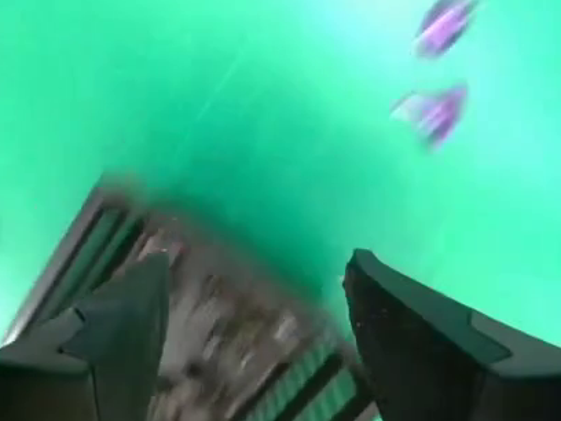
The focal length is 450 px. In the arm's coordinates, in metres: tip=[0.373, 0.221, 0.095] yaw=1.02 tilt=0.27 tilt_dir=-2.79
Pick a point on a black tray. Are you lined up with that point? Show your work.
Black tray: at (201, 324)
Where the gripper would land: (283, 205)
Error right in the picture ≈ -0.034 m
Error up in the picture ≈ -0.054 m
Picture right, in the arm's axes = (cos(yaw), sin(yaw)) = (cos(1.02), sin(1.02)) = (0.523, 0.852)
Picture up, in the arm's axes = (-sin(yaw), cos(yaw)) = (-0.852, 0.523)
Move = error right × picture right + error up × picture up = -0.034 × (0.523, 0.852) + (-0.054) × (-0.852, 0.523) = (0.028, -0.057) m
New position = tip + move = (0.373, 0.221) + (0.028, -0.057) = (0.401, 0.164) m
Length of the move = √(0.028² + (-0.057)²) = 0.064 m
Lined up (within 0.02 m)? 0.064 ≥ 0.02, so no
